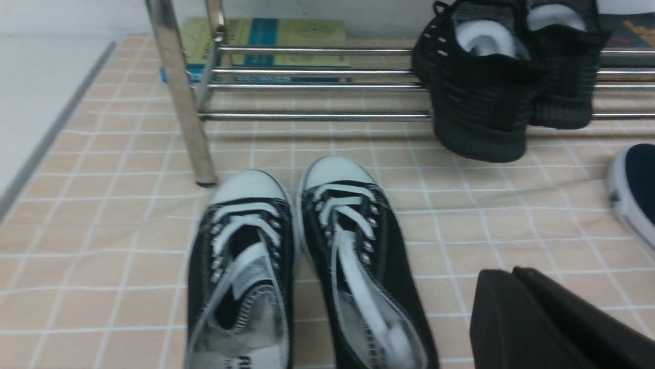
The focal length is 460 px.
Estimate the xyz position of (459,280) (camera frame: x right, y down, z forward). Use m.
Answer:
(0.114, 0.079, 0.410)

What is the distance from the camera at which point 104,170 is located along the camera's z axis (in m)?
0.517

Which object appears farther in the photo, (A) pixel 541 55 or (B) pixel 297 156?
(B) pixel 297 156

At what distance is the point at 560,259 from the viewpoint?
1.411ft

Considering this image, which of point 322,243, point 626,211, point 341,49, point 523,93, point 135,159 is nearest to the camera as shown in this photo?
point 322,243

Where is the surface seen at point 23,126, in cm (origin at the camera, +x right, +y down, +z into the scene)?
(-38.7, -8.0, 58.6)

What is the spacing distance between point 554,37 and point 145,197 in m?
0.426

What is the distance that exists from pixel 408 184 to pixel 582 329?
0.417 meters

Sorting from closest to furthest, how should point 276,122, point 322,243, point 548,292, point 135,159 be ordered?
1. point 548,292
2. point 322,243
3. point 135,159
4. point 276,122

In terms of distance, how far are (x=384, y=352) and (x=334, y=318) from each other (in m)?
0.040

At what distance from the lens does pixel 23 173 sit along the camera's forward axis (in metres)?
0.517

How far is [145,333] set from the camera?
0.367m

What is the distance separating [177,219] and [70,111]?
282 mm

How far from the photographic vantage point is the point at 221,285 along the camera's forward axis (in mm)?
308

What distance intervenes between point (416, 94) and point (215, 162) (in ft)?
0.982

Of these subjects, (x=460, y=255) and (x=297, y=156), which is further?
(x=297, y=156)

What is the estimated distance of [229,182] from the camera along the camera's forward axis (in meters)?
0.425

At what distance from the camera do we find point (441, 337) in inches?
14.45

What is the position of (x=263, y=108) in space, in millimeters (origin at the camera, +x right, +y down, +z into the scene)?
(-89, -109, 618)

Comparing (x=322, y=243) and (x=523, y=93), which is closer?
(x=322, y=243)

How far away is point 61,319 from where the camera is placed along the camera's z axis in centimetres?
37.5

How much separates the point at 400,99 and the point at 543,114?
0.754ft

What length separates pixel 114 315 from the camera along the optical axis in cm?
37.8
